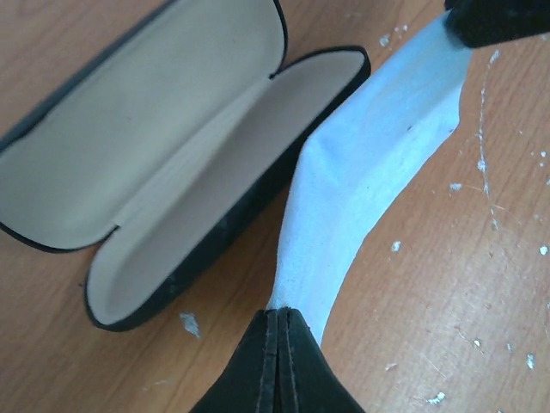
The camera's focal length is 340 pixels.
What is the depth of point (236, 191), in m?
0.13
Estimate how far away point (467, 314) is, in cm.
16.6
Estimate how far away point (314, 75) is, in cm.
16.4
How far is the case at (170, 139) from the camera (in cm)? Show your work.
Physical size ~ 15.8 cm
Edges: (54, 252), (285, 29)
Size in the image = sqrt((285 - 54)**2 + (252 - 29)**2) = 321 px
Depth = focal length * physical size / size in the image = 340 * 15.8 / 321 = 16.7 cm
